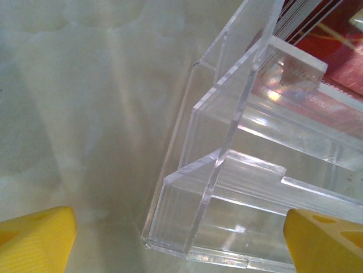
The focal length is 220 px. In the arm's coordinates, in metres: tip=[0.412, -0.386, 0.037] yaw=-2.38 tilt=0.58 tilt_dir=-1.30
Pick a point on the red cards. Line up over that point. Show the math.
Red cards: pixel (340, 34)
Going straight down, the gripper lands at: (169, 208)
Offset right in the picture ≈ 0.032 m
Offset up in the picture ≈ 0.061 m
Picture right, in the arm's axes = (cos(yaw), sin(yaw)) = (cos(-2.38), sin(-2.38)) = (-0.724, -0.690)
Picture up, in the arm's axes = (-sin(yaw), cos(yaw)) = (0.690, -0.724)
Move = offset right × picture right + offset up × picture up = 0.032 × (-0.724, -0.690) + 0.061 × (0.690, -0.724) = (0.019, -0.066) m
New position = tip + move = (0.412, -0.386) + (0.019, -0.066) = (0.431, -0.452) m
Length of the move = √(0.019² + (-0.066)²) = 0.069 m
Lined up already (within 0.02 m)? 0.069 ≥ 0.02, so no
